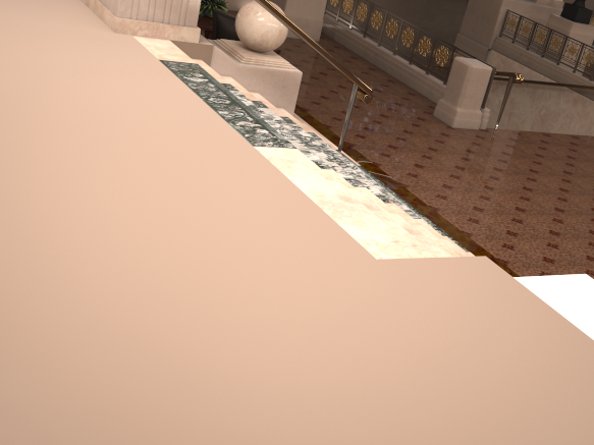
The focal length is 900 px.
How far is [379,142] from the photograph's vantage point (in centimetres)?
1011

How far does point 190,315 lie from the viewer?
12.4ft

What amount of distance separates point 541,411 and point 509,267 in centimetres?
406

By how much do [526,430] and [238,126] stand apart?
339cm

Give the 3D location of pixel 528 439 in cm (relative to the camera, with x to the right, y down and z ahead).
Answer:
(91, 85, 341)

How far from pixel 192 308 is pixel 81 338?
0.54 metres

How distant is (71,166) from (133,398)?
6.91 feet

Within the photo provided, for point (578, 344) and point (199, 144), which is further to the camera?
point (199, 144)

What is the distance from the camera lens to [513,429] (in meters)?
3.46

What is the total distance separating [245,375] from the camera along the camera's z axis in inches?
135

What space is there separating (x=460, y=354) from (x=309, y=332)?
69 centimetres

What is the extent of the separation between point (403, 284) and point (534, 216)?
4868 millimetres

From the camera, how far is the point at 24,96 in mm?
5819

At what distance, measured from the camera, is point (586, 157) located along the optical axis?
38.2 feet

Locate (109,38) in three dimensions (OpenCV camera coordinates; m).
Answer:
(-1.50, -1.48, 7.60)

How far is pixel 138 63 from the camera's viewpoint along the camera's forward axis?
709cm

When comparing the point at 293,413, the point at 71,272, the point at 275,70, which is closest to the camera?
the point at 293,413

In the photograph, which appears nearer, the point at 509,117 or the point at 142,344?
the point at 142,344

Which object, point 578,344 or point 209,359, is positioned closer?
point 209,359

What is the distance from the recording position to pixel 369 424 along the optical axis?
10.8ft

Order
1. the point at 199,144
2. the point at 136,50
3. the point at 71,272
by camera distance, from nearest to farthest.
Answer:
the point at 71,272 → the point at 199,144 → the point at 136,50

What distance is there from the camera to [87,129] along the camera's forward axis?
5519mm

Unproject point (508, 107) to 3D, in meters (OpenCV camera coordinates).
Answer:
(4.07, -2.21, 17.15)
